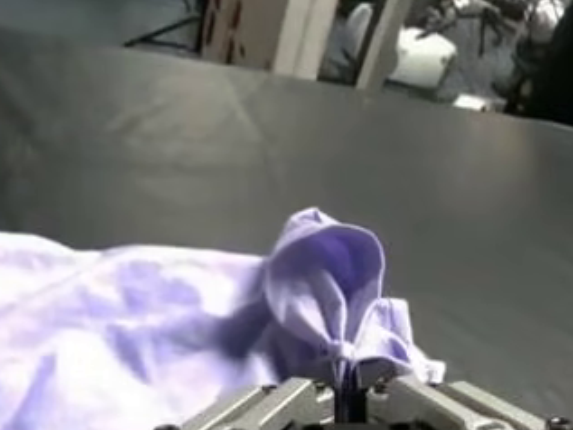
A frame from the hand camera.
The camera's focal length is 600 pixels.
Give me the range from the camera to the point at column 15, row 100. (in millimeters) 435
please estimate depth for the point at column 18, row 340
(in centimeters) 25.4
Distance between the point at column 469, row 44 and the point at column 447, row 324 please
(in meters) 3.880
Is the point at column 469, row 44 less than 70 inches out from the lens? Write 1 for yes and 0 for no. 0
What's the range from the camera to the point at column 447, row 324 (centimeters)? 36.6
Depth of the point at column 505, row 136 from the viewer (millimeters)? 644
